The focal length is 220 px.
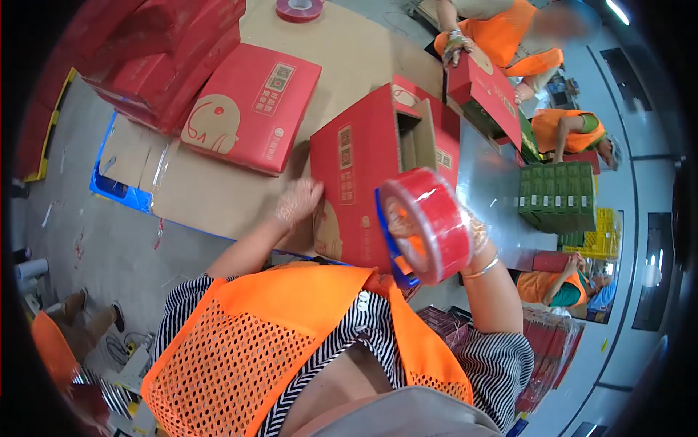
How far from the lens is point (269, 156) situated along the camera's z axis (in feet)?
1.503

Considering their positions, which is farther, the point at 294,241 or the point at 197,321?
the point at 294,241

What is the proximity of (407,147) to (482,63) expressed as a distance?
19.44 inches

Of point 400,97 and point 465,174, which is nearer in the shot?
point 400,97

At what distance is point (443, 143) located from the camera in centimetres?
66.7

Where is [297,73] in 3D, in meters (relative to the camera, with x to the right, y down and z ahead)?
(-0.137, -0.361, 0.476)

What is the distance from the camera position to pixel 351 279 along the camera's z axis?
266 mm

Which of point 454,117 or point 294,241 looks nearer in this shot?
point 294,241

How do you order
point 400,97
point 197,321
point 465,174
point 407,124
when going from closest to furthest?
1. point 197,321
2. point 407,124
3. point 400,97
4. point 465,174

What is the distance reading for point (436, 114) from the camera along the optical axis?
648mm

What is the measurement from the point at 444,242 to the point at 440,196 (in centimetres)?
4.0

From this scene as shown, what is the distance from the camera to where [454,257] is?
18.1cm

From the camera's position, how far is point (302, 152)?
1.927ft

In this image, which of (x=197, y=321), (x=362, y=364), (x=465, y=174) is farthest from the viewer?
(x=465, y=174)

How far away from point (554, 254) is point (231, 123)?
2016 millimetres

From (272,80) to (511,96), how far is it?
2.714 feet

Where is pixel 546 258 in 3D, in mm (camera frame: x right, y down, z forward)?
(1443, 329, 1147)

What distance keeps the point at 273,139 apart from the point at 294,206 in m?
0.168

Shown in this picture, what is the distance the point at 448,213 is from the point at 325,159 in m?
0.378

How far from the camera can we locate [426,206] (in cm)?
17.9

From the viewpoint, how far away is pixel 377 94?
33.5cm

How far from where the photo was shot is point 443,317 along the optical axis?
1498 millimetres

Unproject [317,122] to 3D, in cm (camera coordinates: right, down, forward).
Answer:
(-9.6, -26.4, 60.0)
